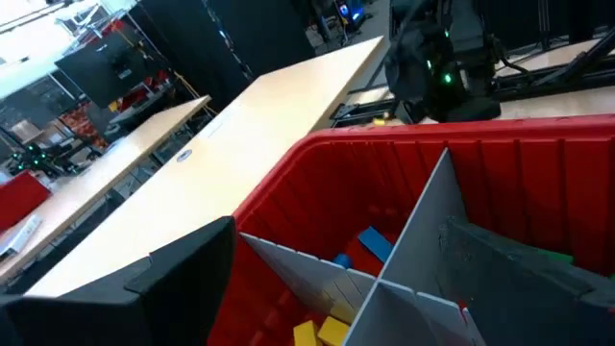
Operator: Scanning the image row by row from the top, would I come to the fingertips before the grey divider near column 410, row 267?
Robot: yes
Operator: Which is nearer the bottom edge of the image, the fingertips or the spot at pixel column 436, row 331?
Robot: the spot at pixel column 436, row 331
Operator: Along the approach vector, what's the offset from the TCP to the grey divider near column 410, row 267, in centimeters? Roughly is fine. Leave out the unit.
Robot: 13
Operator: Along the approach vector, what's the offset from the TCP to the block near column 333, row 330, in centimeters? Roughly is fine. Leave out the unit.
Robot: 20
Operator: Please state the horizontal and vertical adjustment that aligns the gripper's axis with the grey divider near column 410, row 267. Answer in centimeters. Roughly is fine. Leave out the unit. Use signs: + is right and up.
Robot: [8, -11]
